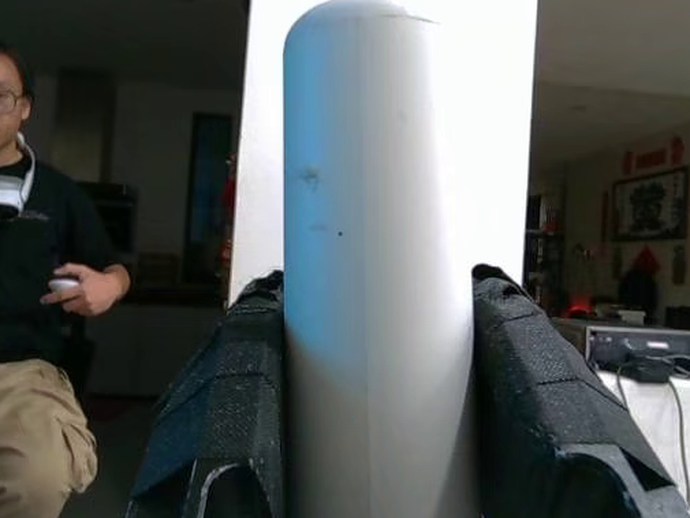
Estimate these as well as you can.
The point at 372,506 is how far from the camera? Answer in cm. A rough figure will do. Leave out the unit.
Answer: 7
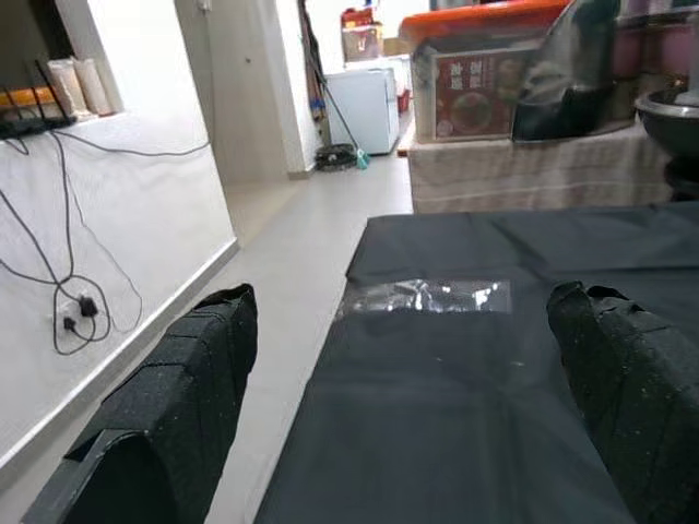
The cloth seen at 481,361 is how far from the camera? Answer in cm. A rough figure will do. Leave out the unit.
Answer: 34
